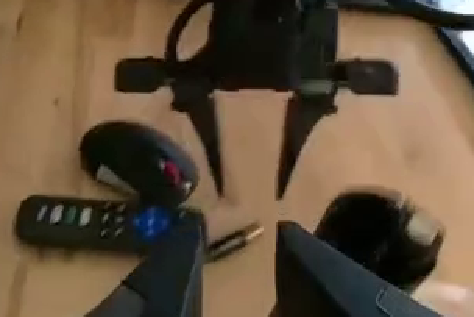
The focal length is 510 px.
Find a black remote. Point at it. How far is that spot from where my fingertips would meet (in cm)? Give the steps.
Where the fingertips would meet: at (251, 243), depth ≈ 10.9 cm
Black remote: at (67, 222), depth ≈ 36.7 cm
Ahead = object depth - fingertip depth = 36.7 - 10.9 = 25.8 cm
Right of the fingertips ≈ -10.8 cm
Down from the fingertips ≈ 2.9 cm
Distance = sqrt(ahead^2 + right^2 + down^2) = sqrt(25.8^2 + (-10.8)^2 + 2.9^2) = 28.1 cm
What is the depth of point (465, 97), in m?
0.598
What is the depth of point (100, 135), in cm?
42.3
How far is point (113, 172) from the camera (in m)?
0.411
